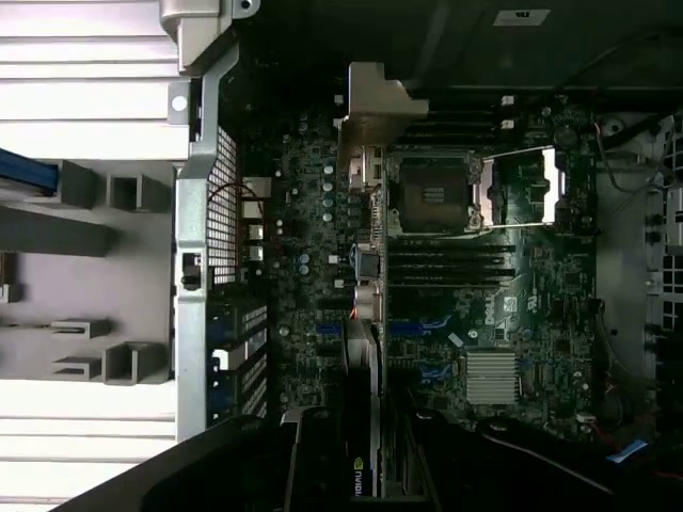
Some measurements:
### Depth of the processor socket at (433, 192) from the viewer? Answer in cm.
36.5 cm, roughly.

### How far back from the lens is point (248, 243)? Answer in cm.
Depth: 35.7 cm.

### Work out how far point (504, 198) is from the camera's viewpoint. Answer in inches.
Estimated at 14.4 in.

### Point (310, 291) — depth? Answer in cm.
It's 36.9 cm away.

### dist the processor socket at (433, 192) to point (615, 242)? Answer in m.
The distance is about 0.173 m.

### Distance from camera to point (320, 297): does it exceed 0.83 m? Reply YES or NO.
NO

